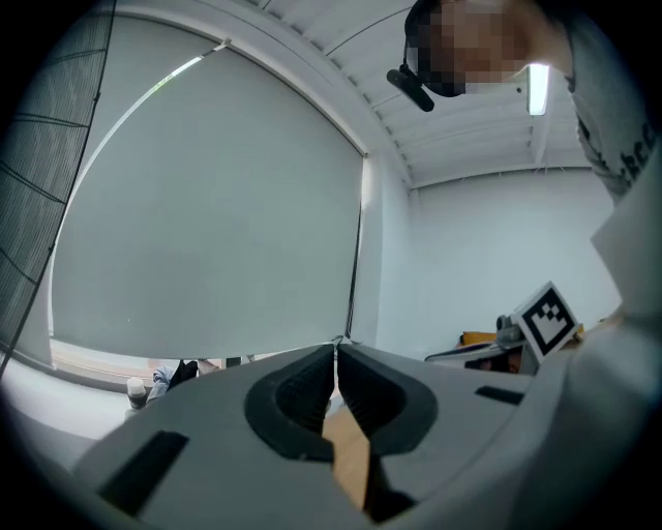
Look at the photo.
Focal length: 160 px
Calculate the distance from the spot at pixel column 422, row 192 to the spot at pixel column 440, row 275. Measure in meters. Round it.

~1.4m

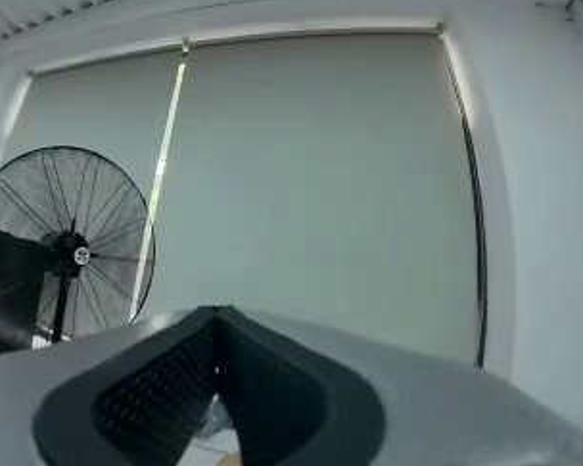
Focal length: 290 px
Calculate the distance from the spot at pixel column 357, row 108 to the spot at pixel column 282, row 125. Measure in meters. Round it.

~0.4m

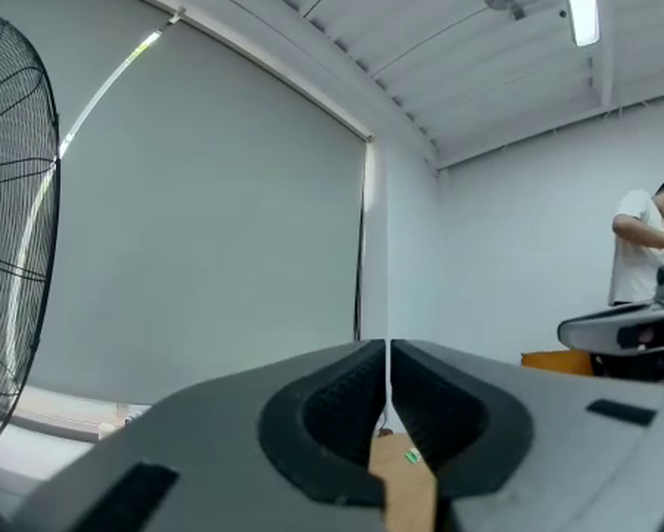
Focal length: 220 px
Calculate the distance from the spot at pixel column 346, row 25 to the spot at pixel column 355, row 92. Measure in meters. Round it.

~0.5m

